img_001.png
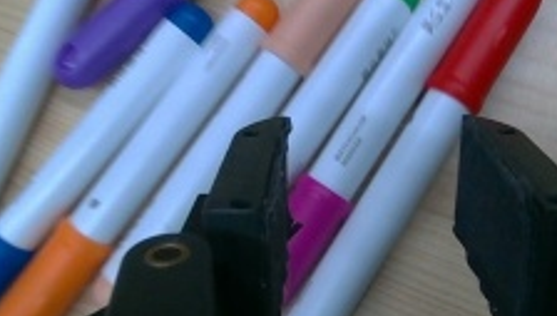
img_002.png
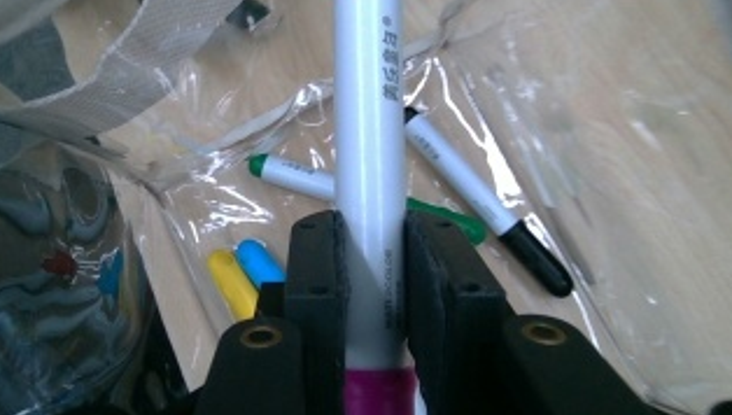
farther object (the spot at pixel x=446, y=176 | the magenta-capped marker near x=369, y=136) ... The spot at pixel x=446, y=176
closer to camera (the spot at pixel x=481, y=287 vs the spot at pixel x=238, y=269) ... The spot at pixel x=481, y=287
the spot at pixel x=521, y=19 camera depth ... 31.8 centimeters
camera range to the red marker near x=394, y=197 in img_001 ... 15.1 centimeters
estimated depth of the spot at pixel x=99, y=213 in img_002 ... 30.0 centimeters
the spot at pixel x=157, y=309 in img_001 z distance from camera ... 6.3 centimeters
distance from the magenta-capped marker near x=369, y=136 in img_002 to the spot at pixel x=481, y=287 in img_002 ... 4.6 centimeters
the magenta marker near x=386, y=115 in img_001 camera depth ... 15.3 centimeters
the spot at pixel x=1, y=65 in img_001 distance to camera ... 19.2 centimeters
